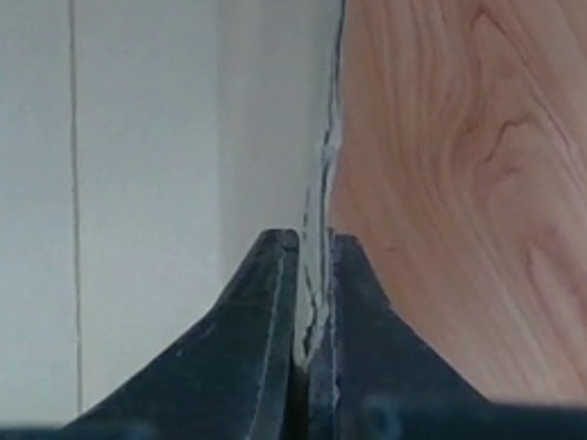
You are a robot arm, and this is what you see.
Please determine how far apart point (x=377, y=209) and point (x=28, y=39) are. Report lengths in mm. Leave out the unit.
=> 140
From this vantage point, how far off is point (x=28, y=39) in mm? Leave out the unit.
=> 348
How far does the camera sit from point (x=137, y=284) in mm? Leave out the unit.
=> 356
Tell me the distance between point (x=447, y=130) and point (x=37, y=255). Report lengths in mm. Leave out the unit.
=> 155
